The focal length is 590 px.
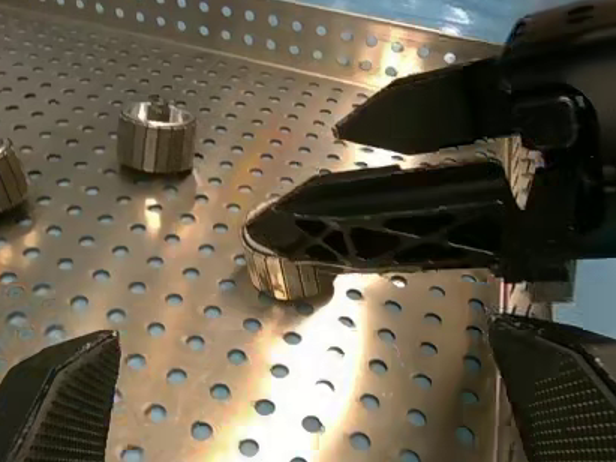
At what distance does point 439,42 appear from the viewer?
0.343 m

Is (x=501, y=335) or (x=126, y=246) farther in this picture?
(x=126, y=246)

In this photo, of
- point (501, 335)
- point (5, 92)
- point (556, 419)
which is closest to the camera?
point (556, 419)

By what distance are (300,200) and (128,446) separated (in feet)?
0.307

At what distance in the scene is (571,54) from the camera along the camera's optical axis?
0.135 m

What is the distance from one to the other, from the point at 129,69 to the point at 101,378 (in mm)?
289

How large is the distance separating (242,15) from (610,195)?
10.96 inches

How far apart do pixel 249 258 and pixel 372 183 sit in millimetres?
70

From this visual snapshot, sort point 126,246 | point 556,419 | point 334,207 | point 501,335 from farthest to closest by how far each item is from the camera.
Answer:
point 126,246 → point 334,207 → point 501,335 → point 556,419

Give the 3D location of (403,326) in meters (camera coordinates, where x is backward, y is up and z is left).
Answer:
(-0.226, -0.036, -0.036)

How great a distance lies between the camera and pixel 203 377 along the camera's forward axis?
196 mm

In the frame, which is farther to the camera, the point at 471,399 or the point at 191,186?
the point at 191,186

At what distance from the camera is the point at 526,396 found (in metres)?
0.097

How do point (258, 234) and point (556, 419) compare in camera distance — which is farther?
point (258, 234)

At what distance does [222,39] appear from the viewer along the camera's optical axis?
0.370 meters

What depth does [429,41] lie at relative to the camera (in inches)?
13.52

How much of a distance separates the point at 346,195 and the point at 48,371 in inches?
4.51

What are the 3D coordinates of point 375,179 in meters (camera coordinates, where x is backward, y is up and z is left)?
(-0.175, 0.015, -0.019)

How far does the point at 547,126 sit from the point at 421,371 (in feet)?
0.343

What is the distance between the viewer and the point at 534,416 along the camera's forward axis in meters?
0.093

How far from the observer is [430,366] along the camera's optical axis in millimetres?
214

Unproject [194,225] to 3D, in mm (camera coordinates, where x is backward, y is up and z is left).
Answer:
(-252, 2, 49)

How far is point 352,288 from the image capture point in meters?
0.236
